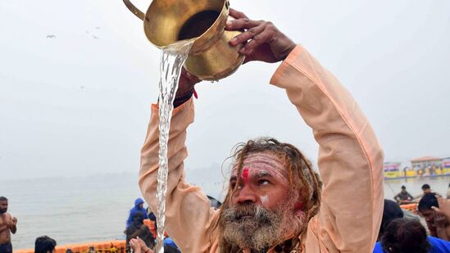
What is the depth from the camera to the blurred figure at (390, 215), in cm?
337.7
